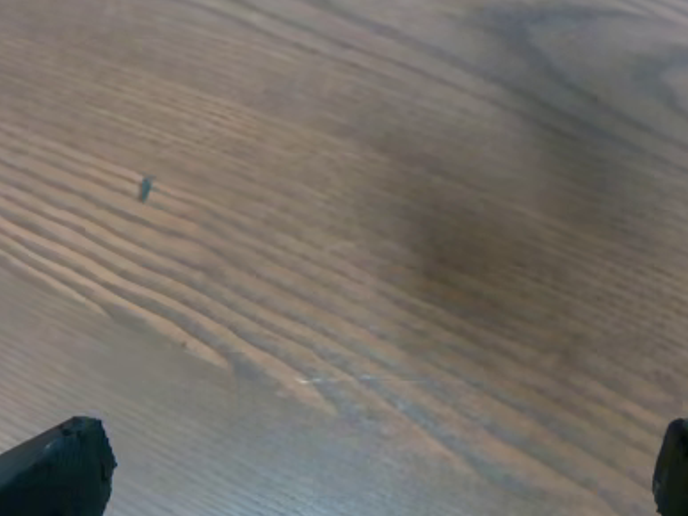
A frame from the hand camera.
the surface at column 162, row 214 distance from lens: 33.2 cm
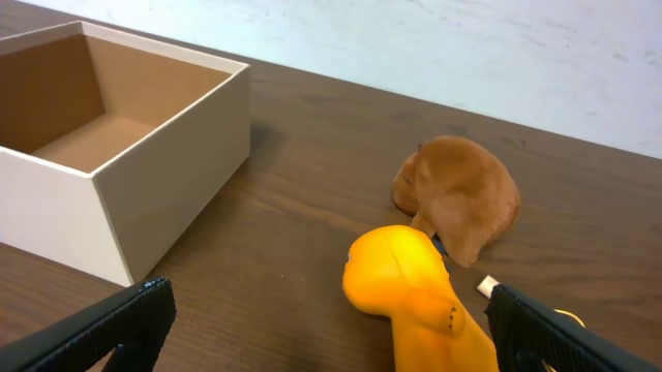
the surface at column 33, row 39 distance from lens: 28.9 cm
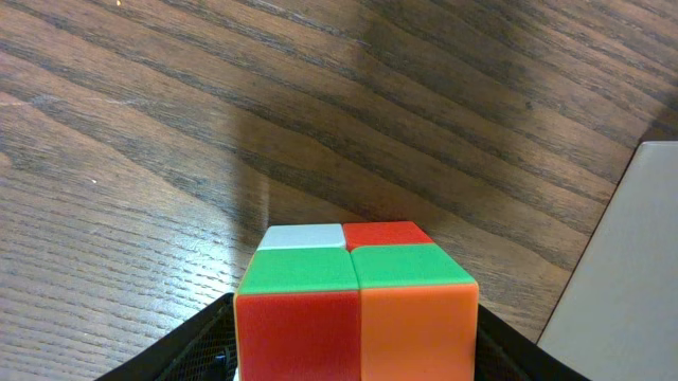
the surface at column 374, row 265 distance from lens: 8.2 cm
